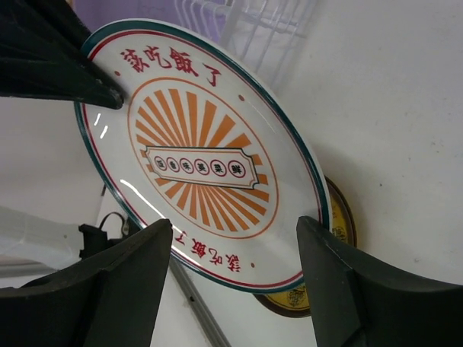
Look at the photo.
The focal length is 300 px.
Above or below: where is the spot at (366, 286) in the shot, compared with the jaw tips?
The spot at (366, 286) appears below the jaw tips in the shot.
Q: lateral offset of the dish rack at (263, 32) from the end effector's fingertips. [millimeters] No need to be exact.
31 mm right, more or less.
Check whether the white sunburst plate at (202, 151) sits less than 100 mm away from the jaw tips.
Yep.
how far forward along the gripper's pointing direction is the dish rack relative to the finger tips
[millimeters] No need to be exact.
Looks like 329 mm.
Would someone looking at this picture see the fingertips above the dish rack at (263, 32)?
Nope.
